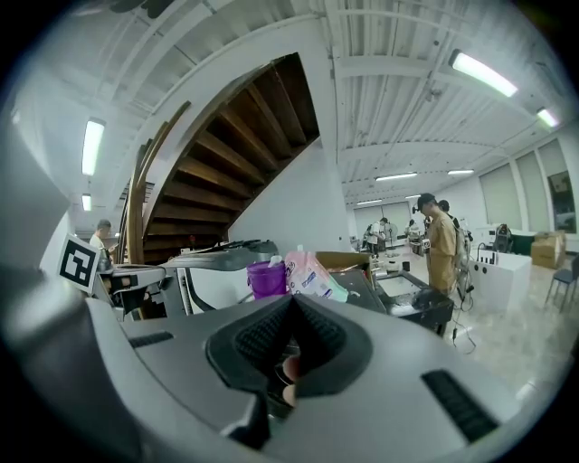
Query: I'd like the distance from the camera to point (353, 256).
Result: 1.18 m
Query: Please report the distance between the lens and point (340, 139).
Result: 1.65 m
Query: how about point (251, 138), is it farther than 3 m from the camera
Result: no
Query: Can you tell how far point (330, 178) is from the camera?
Result: 1.77 m
Query: Tell me the distance from the viewpoint to point (305, 254).
Result: 0.51 m
